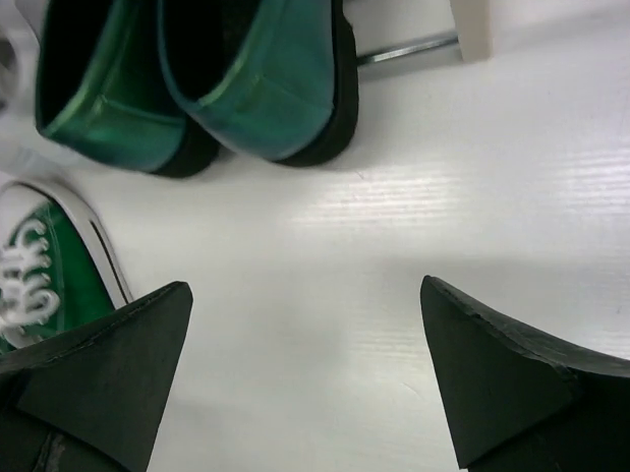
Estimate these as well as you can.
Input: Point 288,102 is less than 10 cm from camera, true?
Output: no
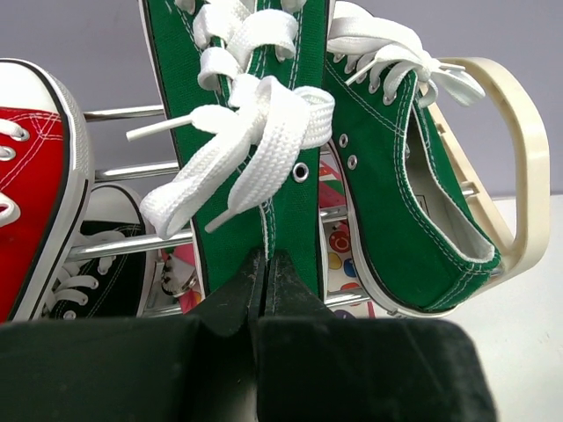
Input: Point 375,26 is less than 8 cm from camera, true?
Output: no
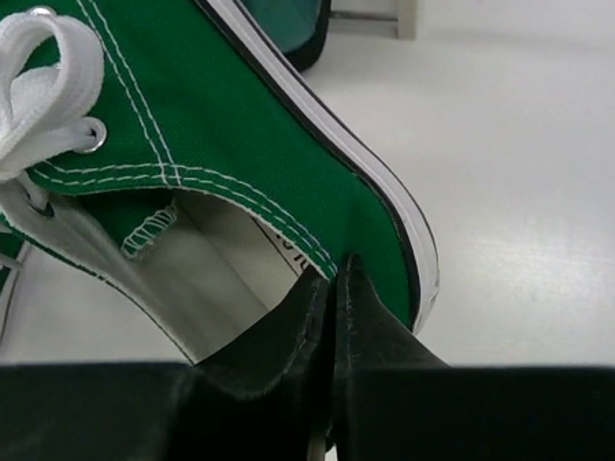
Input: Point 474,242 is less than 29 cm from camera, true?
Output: no
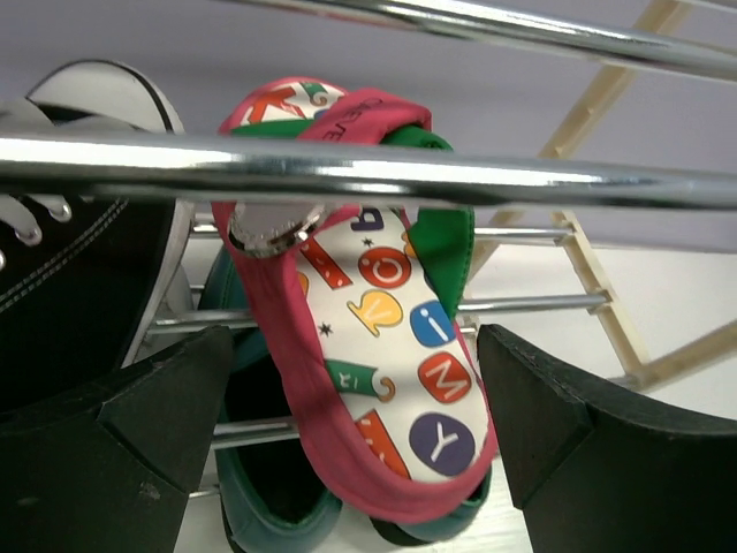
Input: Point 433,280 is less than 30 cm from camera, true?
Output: yes
